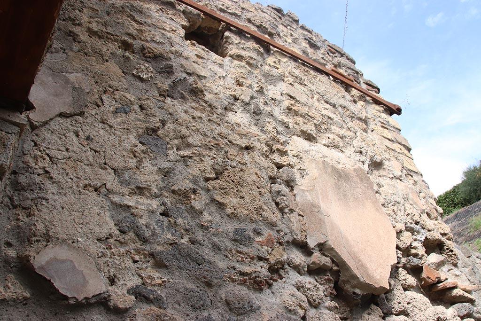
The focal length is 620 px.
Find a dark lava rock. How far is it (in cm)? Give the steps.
Pixel: (148, 295)
Edges: (130, 287), (166, 304)
Size in pixels = √((166 - 130)² + (304 - 287)²) = 40 px
Real size ≈ 16.1 cm
Distance = focal length · real size / size in pixels = 620 · 16.1 / 40 = 249.6 cm
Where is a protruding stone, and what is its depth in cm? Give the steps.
Pixel: (348, 224)
Edges: (314, 160), (384, 292)
Size in pixels = √((384 - 314)² + (292 - 160)²) = 149 px
Real size ≈ 79.2 cm
Distance = focal length · real size / size in pixels = 620 · 79.2 / 149 = 329.6 cm
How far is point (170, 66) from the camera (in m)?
3.23
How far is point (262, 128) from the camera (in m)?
3.40
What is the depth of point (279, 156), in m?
3.35
